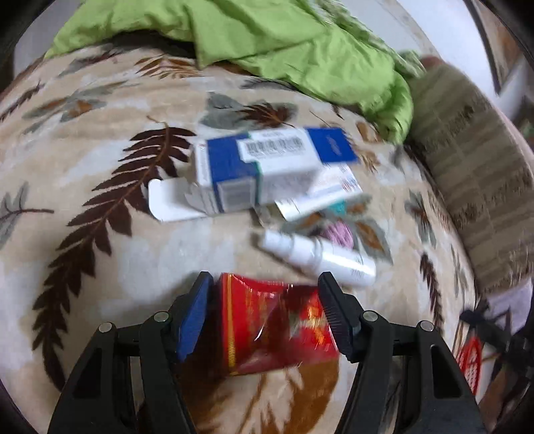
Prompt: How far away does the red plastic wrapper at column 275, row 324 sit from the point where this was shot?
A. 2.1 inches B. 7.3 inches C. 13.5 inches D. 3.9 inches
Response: D. 3.9 inches

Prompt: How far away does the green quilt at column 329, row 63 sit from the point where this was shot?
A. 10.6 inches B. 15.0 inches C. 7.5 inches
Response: B. 15.0 inches

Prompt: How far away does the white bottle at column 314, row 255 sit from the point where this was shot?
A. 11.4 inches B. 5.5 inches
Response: B. 5.5 inches

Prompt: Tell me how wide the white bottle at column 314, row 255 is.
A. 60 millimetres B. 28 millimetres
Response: B. 28 millimetres

